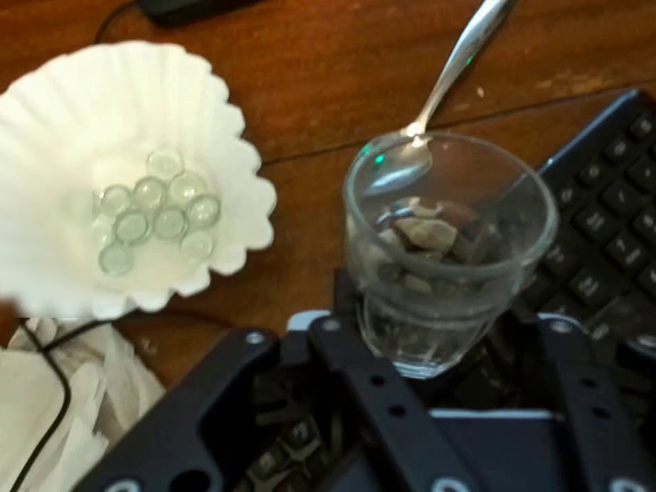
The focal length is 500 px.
whats closer to the camera pixel column 356, row 331 or pixel column 408, row 38
pixel column 356, row 331
whats closer to the camera pixel column 87, row 20 or pixel column 57, row 124
pixel column 57, row 124
whats closer to the camera pixel column 65, row 67 or pixel column 260, row 471
pixel column 260, row 471
What's the depth to pixel column 182, row 269 in mm?
258
